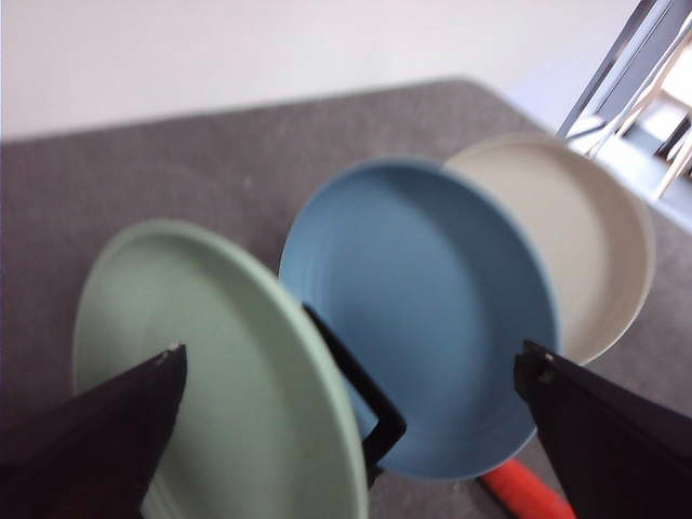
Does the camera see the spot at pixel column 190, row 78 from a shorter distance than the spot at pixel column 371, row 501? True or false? false
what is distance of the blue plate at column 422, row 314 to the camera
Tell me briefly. Roughly 320 mm from the viewpoint.
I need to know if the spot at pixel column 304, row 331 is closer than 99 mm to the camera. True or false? false
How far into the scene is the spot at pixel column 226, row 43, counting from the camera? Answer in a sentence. The spot at pixel column 226, row 43 sits about 555 mm away.
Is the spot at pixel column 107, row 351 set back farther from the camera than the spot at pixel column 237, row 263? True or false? true
